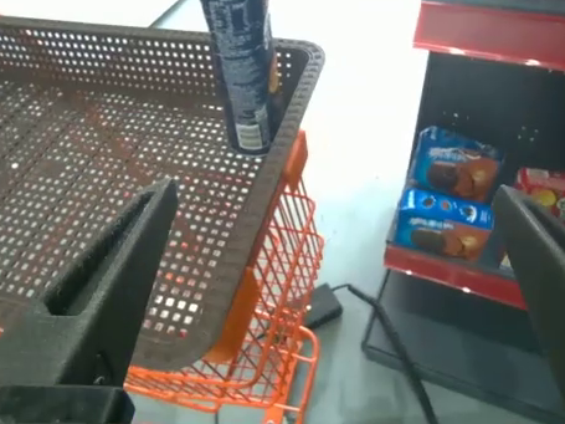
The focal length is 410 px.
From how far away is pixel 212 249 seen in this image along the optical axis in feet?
1.260

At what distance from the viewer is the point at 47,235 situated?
412 mm

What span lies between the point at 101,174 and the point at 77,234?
0.257 ft

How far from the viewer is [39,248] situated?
0.404 metres

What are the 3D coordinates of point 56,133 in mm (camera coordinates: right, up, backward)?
(-272, 94, -502)

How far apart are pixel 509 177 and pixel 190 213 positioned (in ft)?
1.944

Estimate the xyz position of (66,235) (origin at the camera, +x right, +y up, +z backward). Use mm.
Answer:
(-214, -24, -410)

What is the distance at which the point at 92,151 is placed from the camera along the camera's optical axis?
0.478 m

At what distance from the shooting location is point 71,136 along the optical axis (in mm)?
497

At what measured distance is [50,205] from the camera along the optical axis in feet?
1.428

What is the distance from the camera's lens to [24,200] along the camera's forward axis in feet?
1.449

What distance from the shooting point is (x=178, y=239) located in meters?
0.393

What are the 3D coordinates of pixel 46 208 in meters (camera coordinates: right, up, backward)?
(-0.246, 0.004, -0.434)

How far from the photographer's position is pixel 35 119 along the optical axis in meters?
0.520
